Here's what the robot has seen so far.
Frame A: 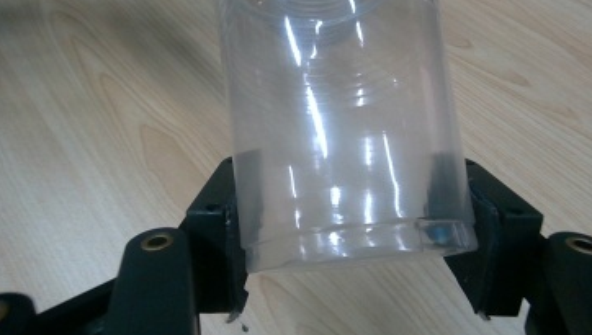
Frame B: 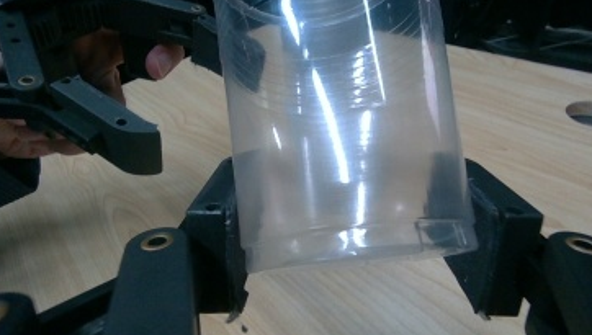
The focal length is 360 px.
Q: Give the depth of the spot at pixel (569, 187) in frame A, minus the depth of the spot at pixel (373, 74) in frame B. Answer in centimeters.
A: 13.9
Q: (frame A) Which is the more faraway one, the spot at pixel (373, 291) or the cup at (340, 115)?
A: spot at pixel (373, 291)
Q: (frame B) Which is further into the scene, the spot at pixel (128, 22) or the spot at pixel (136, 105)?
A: spot at pixel (136, 105)
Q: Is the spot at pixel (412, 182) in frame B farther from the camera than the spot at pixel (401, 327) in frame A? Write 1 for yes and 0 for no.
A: 0
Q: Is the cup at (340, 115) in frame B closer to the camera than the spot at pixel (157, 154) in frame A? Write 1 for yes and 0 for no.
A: 1
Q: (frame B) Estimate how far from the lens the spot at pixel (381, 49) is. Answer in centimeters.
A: 6.9
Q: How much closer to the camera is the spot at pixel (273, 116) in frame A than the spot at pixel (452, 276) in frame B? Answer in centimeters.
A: 15.8
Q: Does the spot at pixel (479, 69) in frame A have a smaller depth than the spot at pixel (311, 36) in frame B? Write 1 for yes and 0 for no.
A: 0
